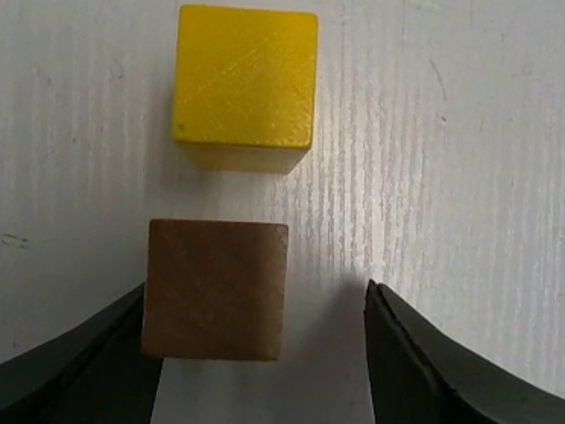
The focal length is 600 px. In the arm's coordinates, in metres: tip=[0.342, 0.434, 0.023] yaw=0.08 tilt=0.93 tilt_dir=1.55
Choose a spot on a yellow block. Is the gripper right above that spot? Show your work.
Yellow block: pixel (246, 72)
Spot straight below the gripper: (265, 297)
Error right in the picture ≈ -0.008 m
Error up in the picture ≈ 0.042 m
Picture right, in the arm's axes = (cos(yaw), sin(yaw)) = (cos(0.08), sin(0.08)) = (0.997, 0.080)
Picture up, in the arm's axes = (-sin(yaw), cos(yaw)) = (-0.080, 0.997)
Move = error right * picture right + error up * picture up = -0.008 * (0.997, 0.080) + 0.042 * (-0.080, 0.997) = (-0.011, 0.041) m
Target = tip + move = (0.342, 0.434) + (-0.011, 0.041) = (0.331, 0.475) m
Length of the move = sqrt((-0.011)^2 + 0.041^2) = 0.042 m
Lined up (within 0.02 m)? 0.042 >= 0.02, so no
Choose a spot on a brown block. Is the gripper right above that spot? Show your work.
Brown block: pixel (214, 289)
Spot straight below the gripper: (265, 297)
Error right in the picture ≈ -0.013 m
Error up in the picture ≈ 0.004 m
Picture right, in the arm's axes = (cos(yaw), sin(yaw)) = (cos(0.08), sin(0.08)) = (0.997, 0.080)
Picture up, in the arm's axes = (-sin(yaw), cos(yaw)) = (-0.080, 0.997)
Move = error right * picture right + error up * picture up = -0.013 * (0.997, 0.080) + 0.004 * (-0.080, 0.997) = (-0.013, 0.003) m
Target = tip + move = (0.342, 0.434) + (-0.013, 0.003) = (0.329, 0.437) m
Length of the move = sqrt((-0.013)^2 + 0.003^2) = 0.013 m
Lined up (within 0.02 m)? 0.013 < 0.02, so yes
